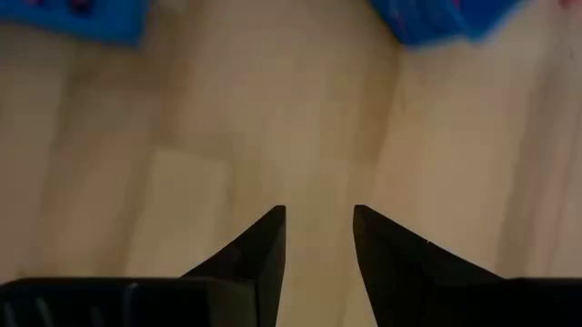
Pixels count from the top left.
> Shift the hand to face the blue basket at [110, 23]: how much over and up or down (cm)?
Aiming the tool tip at the blue basket at [110, 23] without moving forward requires 10.8 cm left and 7.2 cm up.
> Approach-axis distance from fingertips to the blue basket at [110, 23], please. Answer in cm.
Moving straight along its axis, the tool tip reaches the level of the blue basket at [110, 23] after 7.5 cm.
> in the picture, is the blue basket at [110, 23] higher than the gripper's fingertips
Yes.
